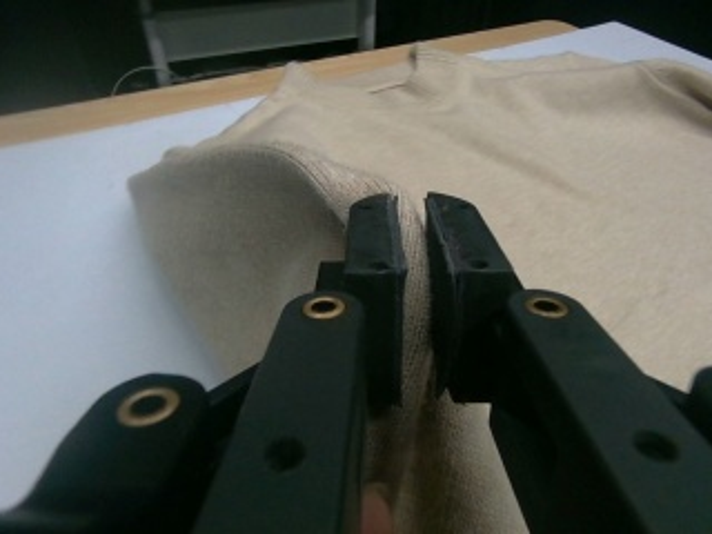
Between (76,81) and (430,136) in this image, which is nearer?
(430,136)

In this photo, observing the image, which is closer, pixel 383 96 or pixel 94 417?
pixel 94 417

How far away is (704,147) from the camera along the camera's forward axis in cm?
37.1

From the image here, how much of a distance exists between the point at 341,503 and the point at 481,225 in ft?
0.234

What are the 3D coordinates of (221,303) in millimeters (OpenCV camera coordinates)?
(-59, 16, 217)

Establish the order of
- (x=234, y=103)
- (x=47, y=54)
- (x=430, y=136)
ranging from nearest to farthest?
(x=430, y=136) < (x=234, y=103) < (x=47, y=54)

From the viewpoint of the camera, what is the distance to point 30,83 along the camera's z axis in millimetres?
1464

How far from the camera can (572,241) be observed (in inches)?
11.24

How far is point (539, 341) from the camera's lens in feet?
0.230

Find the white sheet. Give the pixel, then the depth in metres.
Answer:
(21, 256), 0.276 metres

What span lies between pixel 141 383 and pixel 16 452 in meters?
0.172

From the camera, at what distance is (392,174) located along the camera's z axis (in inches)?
13.15

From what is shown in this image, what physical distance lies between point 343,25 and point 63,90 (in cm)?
92.4

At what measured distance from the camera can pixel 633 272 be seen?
0.266 meters

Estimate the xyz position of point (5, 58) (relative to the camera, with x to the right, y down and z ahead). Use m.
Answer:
(-0.985, -0.587, 1.410)

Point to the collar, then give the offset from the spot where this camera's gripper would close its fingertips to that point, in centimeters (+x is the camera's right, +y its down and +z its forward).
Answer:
[446,61], offset (7.6, -19.4, 35.3)

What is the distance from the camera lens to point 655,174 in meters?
0.344

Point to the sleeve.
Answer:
[279, 210]

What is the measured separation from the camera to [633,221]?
11.91 inches

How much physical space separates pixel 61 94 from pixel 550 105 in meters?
1.578
